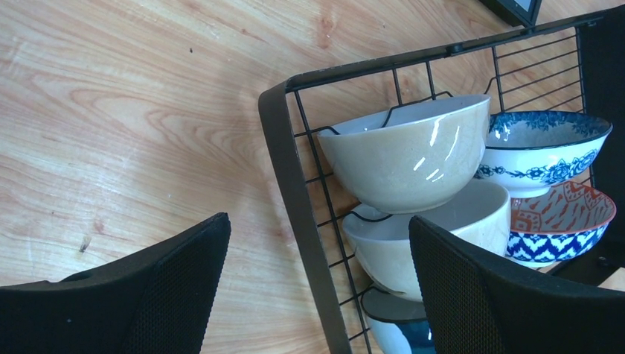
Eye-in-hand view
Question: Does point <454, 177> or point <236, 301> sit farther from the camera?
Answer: point <236, 301>

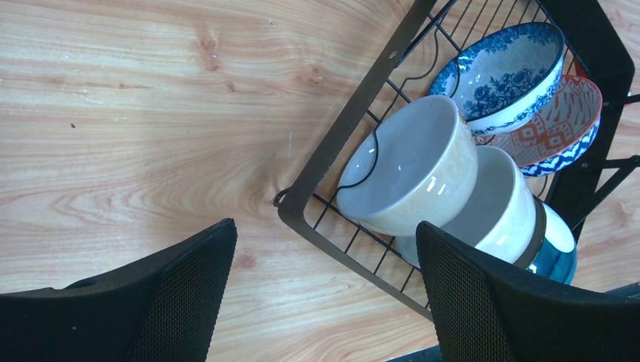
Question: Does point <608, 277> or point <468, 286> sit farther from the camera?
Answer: point <608, 277>

